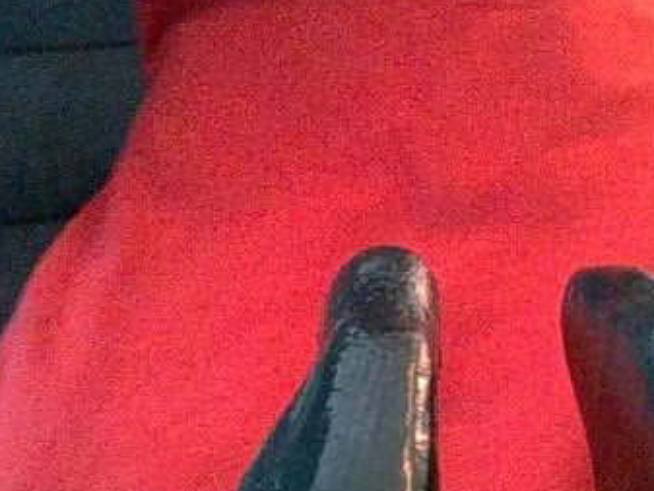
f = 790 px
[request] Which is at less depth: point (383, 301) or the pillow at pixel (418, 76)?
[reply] point (383, 301)
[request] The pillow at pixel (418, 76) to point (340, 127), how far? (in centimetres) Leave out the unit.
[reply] 5.1
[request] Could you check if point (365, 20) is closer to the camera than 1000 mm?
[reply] yes
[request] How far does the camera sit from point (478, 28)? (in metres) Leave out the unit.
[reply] 0.422
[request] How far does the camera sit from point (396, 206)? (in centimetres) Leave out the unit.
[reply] 35.6
